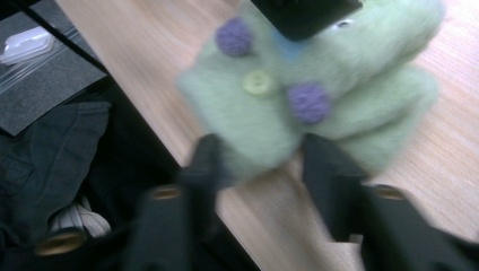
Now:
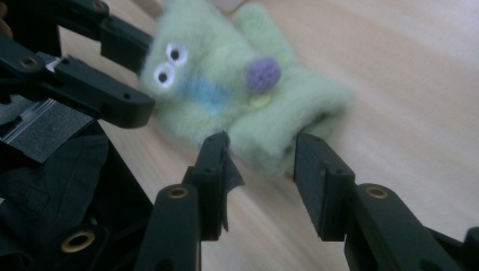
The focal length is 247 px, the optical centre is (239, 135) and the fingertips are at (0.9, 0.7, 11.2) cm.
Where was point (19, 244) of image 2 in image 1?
[0, 219]
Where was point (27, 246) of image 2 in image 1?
[7, 221]
